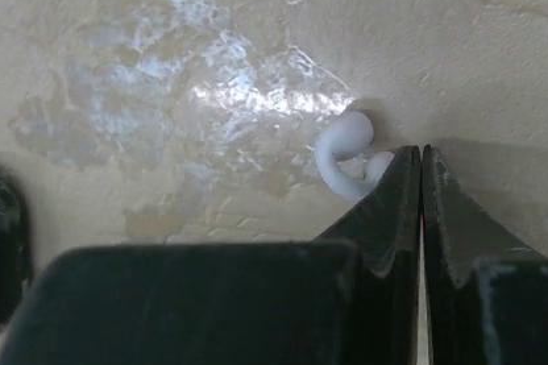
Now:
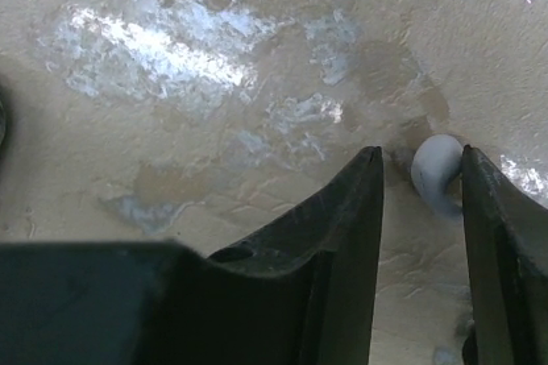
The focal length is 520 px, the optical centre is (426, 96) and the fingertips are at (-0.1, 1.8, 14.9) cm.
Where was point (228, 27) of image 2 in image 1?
[146, 76]
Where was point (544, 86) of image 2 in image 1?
[431, 42]
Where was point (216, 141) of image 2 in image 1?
[173, 178]
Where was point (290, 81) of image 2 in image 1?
[209, 107]
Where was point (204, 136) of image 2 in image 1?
[162, 176]
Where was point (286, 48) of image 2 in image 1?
[195, 79]
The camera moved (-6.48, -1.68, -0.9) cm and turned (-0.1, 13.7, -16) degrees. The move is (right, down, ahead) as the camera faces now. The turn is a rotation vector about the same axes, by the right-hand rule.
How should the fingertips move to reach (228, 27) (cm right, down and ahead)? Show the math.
Match in image 1: (146, 76)
Lens distortion: small
Without the rotation = (146, 76) rotated by (0.1, -13.7, 16) degrees = (-19, -38)
Parallax in x = -19 − 228 = -247 px
Pixels from centre = -19 − 426 = -445 px
Depth = (focal length × move right − pixels from centre × move ahead) / parallax = (520 × (-6.48) − (-445) × (-0.9)) / (-247) = (-3369.6 − 400.5) / (-247) = -3770.1 / (-247) = 15.3 cm
Right of the camera = (x − centre x) × depth / focal length = (228 − 426) × 15.3 / 520 = -5.8 cm
Down from the camera = (y − centre y) × depth / focal length = (27 − 96) × 15.3 / 520 = -2.0 cm
Offset = (right, down, depth) − fingertips = (-5.8, -2.0, 15.3) − (-0.1, 1.8, 14.9) = (-5.7, -3.8, 0.4) cm
Would the fingertips close on that exact spot? no
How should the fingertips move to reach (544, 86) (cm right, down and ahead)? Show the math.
Match in image 1: (431, 42)
Lens distortion: small
Without the rotation = (431, 42) rotated by (0.1, -13.7, 16) degrees = (322, 26)
Parallax in x = 322 − 544 = -222 px
Pixels from centre = 322 − 426 = -104 px
Depth = (focal length × move right − pixels from centre × move ahead) / parallax = (520 × (-6.48) − (-104) × (-0.9)) / (-222) = (-3369.6 − 93.6) / (-222) = -3463.2 / (-222) = 15.6 cm
Right of the camera = (x − centre x) × depth / focal length = (544 − 426) × 15.6 / 520 = 3.5 cm
Down from the camera = (y − centre y) × depth / focal length = (86 − 96) × 15.6 / 520 = -0.3 cm
Offset = (right, down, depth) − fingertips = (3.5, -0.3, 15.6) − (-0.1, 1.8, 14.9) = (3.6, -2.1, 0.7) cm
Would the fingertips close on that exact spot? no
